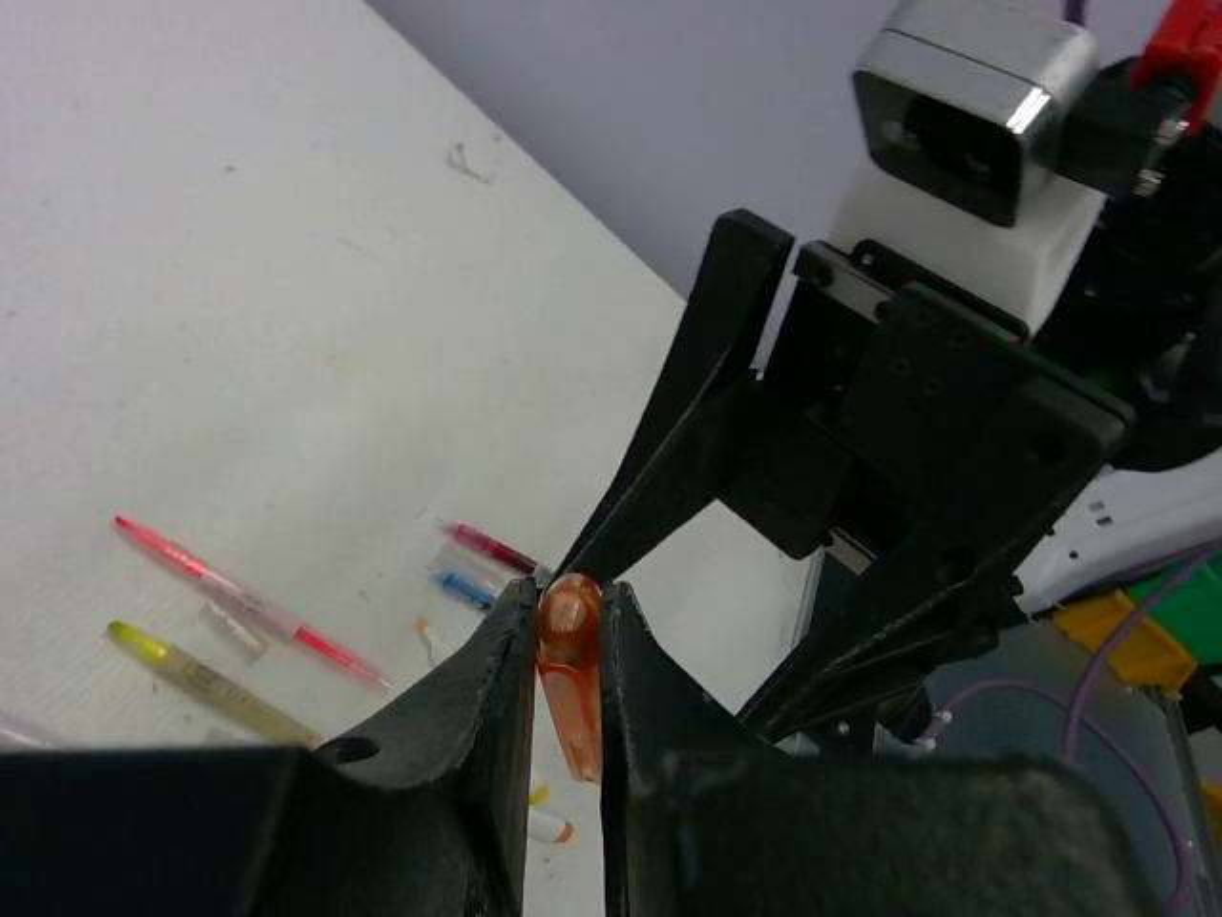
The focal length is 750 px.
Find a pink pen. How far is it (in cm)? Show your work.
Pixel: (214, 581)
Endpoints: (115, 522), (388, 687)
Size in the image = sqrt((388 - 115)^2 + (687 - 522)^2) = 319 px
Physical size ≈ 14.4 cm
Distance = focal length * physical size / size in the image = 750 * 14.4 / 319 = 33.9 cm
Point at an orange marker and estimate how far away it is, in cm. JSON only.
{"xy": [569, 606], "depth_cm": 13.7}
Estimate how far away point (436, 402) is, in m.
0.479
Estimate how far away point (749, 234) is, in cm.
18.9
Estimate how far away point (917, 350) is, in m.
0.180
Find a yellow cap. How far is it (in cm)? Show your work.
Pixel: (134, 639)
Endpoints: (107, 626), (165, 655)
Size in the image = sqrt((165 - 107)^2 + (655 - 626)^2) = 65 px
Physical size ≈ 2.6 cm
Distance = focal length * physical size / size in the image = 750 * 2.6 / 65 = 30.0 cm
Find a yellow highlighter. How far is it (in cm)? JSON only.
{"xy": [167, 660], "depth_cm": 30.9}
